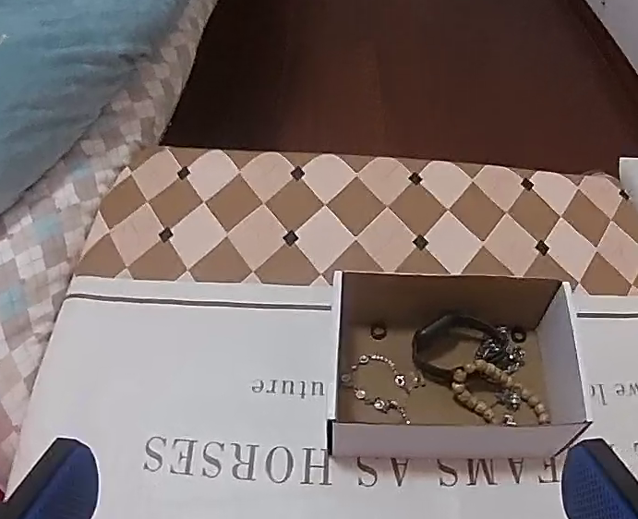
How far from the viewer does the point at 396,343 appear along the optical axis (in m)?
0.456

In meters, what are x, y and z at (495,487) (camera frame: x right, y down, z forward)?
(0.130, 0.168, 0.381)

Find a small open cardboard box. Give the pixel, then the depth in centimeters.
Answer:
(568, 334), 38.7 centimeters

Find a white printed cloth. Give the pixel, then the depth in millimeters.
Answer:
[231, 500], 379 millimeters

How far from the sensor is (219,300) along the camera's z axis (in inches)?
19.12

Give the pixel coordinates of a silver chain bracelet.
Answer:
[379,385]

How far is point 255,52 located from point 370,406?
4.360 feet

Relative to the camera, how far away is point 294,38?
1572 millimetres

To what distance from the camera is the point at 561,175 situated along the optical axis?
57.7 cm

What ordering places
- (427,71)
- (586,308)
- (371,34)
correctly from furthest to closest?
(371,34) > (427,71) > (586,308)

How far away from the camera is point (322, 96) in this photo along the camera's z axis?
1393 millimetres

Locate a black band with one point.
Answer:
[448,339]

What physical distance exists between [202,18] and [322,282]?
59.8cm

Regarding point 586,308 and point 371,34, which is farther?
point 371,34

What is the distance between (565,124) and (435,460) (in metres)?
1.205

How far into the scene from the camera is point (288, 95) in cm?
139.8

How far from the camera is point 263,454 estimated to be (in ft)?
1.317

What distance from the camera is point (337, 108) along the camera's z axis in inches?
53.72

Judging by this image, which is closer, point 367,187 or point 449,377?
point 449,377

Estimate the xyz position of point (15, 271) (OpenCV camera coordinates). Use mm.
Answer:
(-280, 10, 470)

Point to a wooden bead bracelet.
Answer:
[494,385]

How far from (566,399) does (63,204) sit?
1.631 ft
